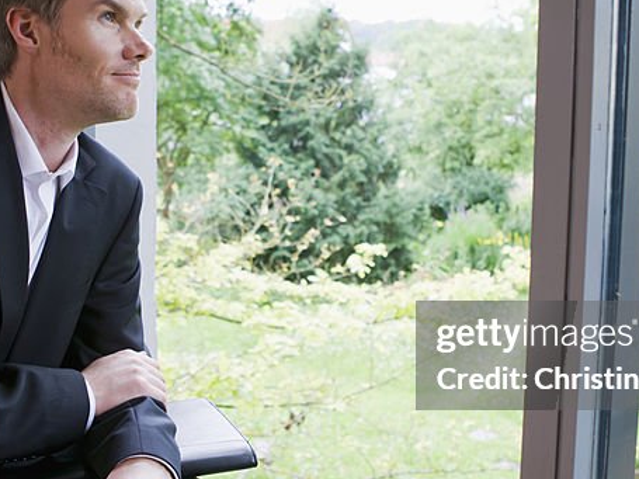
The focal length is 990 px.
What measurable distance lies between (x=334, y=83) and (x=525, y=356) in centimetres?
253

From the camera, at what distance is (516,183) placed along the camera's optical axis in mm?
3380

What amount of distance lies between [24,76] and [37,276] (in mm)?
289

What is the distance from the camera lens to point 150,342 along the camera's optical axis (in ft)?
7.41

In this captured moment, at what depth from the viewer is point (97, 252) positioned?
148 cm

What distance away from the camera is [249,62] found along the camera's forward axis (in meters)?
3.60

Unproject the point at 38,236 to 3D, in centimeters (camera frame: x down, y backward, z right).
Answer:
(0, -143, -41)

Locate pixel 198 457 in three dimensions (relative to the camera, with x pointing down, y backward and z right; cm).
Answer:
(32, -146, -18)

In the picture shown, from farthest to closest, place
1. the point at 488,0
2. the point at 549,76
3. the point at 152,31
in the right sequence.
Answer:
the point at 488,0 → the point at 152,31 → the point at 549,76

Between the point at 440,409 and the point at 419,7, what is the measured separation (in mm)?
1380

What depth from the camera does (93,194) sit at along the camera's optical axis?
4.81 ft

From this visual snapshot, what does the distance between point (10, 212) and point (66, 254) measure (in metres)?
0.12

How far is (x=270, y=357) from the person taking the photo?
136 inches

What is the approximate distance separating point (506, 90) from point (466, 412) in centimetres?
110

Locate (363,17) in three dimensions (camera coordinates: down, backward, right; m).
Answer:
(-0.76, -3.36, 0.15)

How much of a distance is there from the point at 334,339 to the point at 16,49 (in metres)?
2.19

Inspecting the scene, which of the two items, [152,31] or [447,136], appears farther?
[447,136]

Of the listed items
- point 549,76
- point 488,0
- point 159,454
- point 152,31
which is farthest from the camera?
point 488,0

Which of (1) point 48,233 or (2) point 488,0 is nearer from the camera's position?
(1) point 48,233

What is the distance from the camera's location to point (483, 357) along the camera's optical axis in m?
1.91

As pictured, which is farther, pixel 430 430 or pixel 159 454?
pixel 430 430

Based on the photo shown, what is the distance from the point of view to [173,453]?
1.40 metres

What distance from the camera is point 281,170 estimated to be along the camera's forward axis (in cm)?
364
